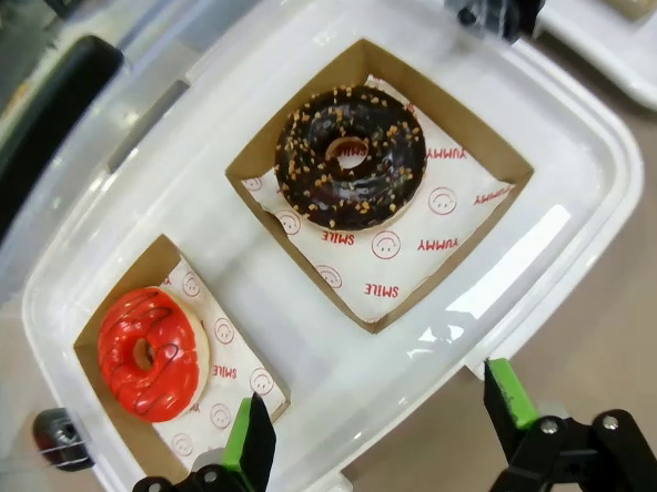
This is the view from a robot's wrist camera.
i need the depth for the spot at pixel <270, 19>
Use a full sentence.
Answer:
The camera depth at the spot at pixel <270, 19> is 29.2 cm.
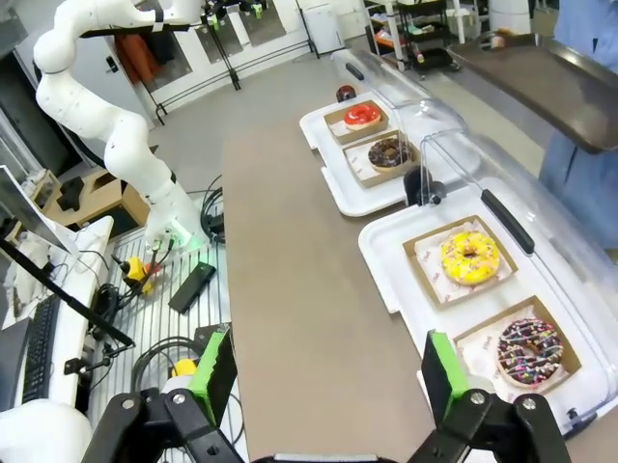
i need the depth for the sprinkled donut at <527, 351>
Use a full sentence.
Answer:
The camera depth at the sprinkled donut at <527, 351> is 38.0 cm.
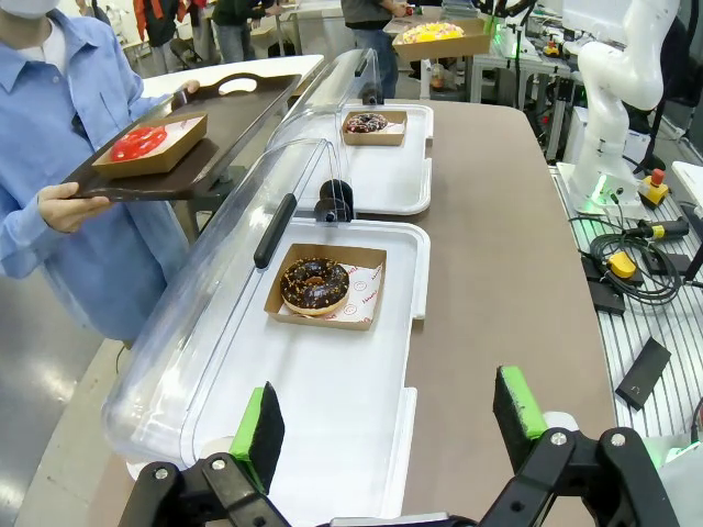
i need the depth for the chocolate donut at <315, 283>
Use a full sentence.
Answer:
The camera depth at the chocolate donut at <315, 283> is 54.3 cm.
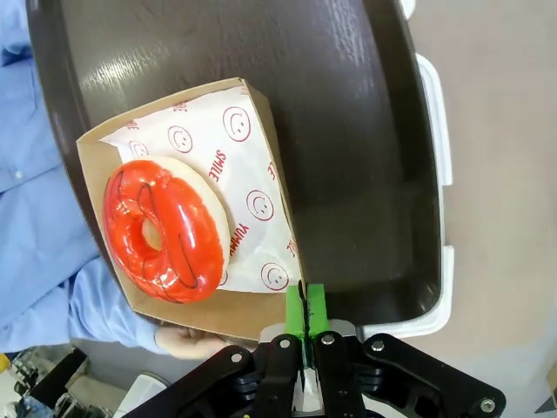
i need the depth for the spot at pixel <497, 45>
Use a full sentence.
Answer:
The camera depth at the spot at pixel <497, 45> is 32.9 cm.
